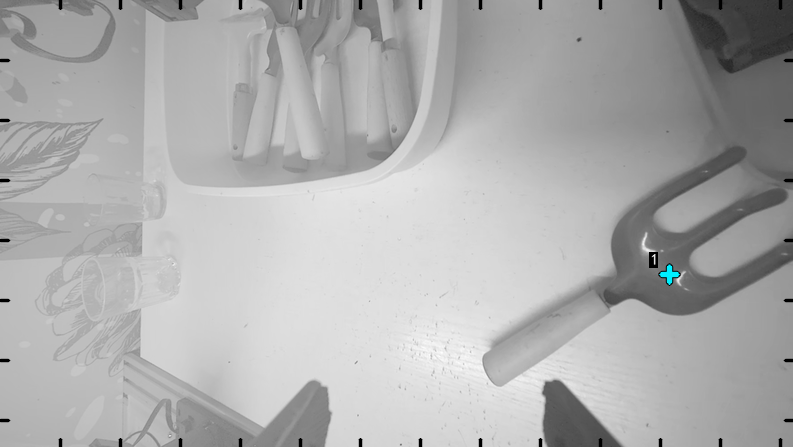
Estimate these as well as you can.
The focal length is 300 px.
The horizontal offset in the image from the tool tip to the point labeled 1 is 0.156 m to the right.
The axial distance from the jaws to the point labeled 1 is 0.102 m.
